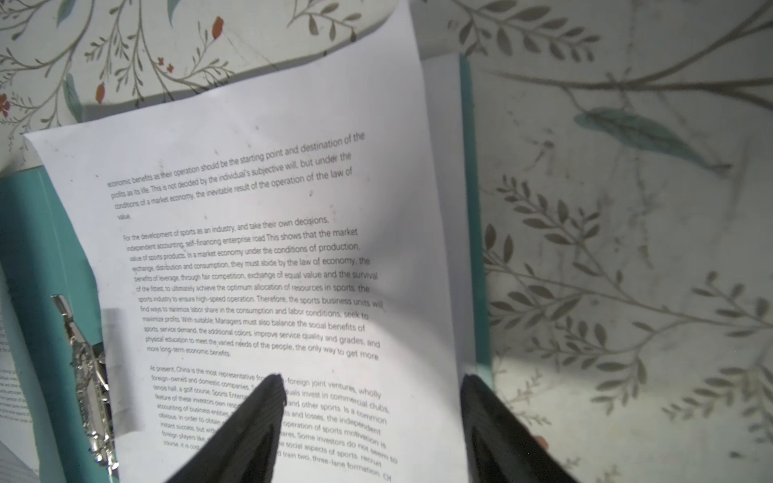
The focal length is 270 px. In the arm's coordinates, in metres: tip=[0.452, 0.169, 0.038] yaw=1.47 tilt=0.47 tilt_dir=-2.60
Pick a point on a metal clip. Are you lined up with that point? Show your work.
Metal clip: pixel (92, 388)
Where the gripper would land: (386, 354)
Gap right in the image ~ -0.190 m
Gap up in the image ~ -0.046 m
Image right, in the arm's axes = (cos(yaw), sin(yaw)) = (cos(1.47), sin(1.47)) = (0.101, 0.995)
Image up, in the arm's axes = (-sin(yaw), cos(yaw)) = (-0.995, 0.101)
Move = gap right * image right + gap up * image up = -0.190 * (0.101, 0.995) + (-0.046) * (-0.995, 0.101) = (0.027, -0.194) m
Goal = tip + move = (0.452, 0.169) + (0.027, -0.194) = (0.479, -0.025) m
Distance to move = sqrt(0.027**2 + (-0.194)**2) = 0.196 m
Lined up (within 0.02 m)? 0.196 >= 0.02, so no
